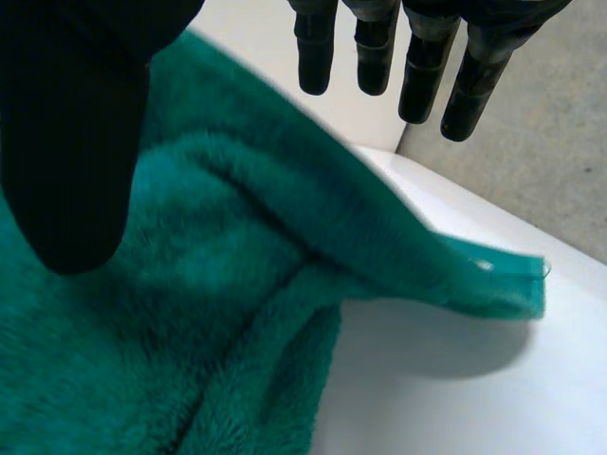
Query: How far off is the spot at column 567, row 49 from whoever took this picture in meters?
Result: About 0.535 meters
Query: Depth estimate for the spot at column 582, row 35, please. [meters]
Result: About 0.520 meters
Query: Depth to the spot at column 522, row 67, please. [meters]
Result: About 0.592 meters
